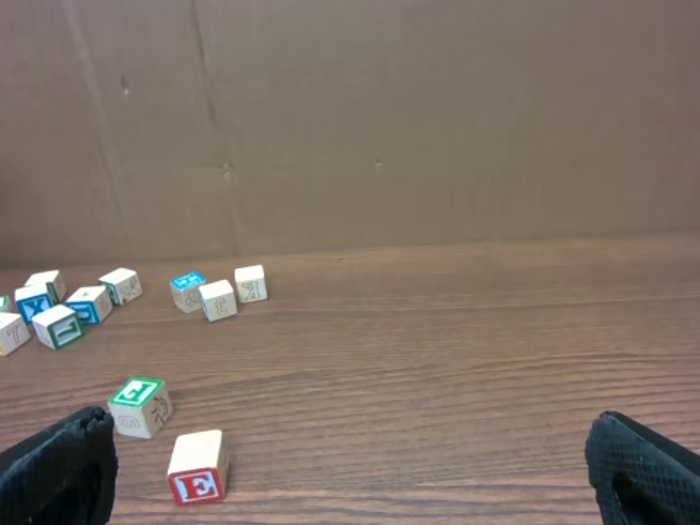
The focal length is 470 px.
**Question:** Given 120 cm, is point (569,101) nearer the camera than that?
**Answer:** Yes

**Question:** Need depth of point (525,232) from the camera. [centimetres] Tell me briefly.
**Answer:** 61.8 cm or so.

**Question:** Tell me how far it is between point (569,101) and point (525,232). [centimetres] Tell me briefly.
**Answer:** 16.8 cm

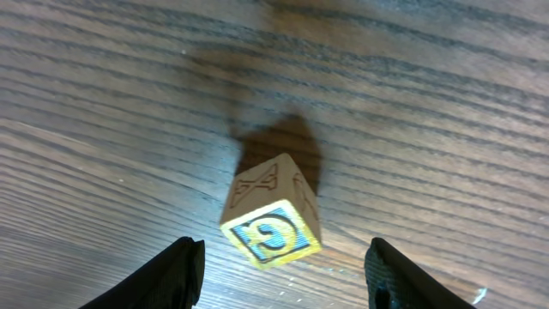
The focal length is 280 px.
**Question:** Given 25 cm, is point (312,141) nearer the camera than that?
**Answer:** Yes

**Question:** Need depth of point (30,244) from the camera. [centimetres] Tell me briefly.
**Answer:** 15.8 cm or so.

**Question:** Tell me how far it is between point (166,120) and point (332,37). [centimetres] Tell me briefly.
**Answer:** 7.2 cm

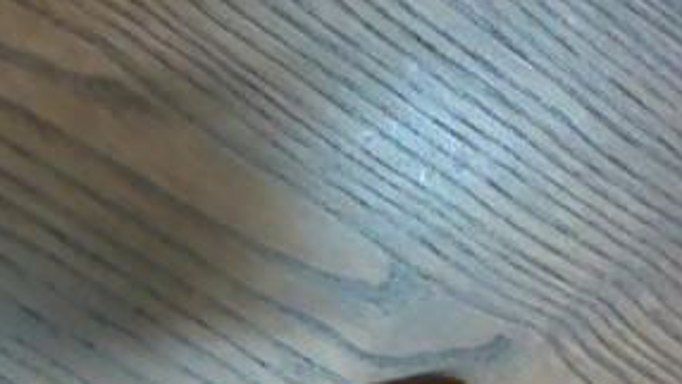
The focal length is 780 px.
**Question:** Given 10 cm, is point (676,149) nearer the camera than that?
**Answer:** No

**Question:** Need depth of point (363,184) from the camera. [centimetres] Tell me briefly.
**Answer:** 19.8 cm or so.

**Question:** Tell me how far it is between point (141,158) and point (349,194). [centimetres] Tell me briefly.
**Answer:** 5.2 cm

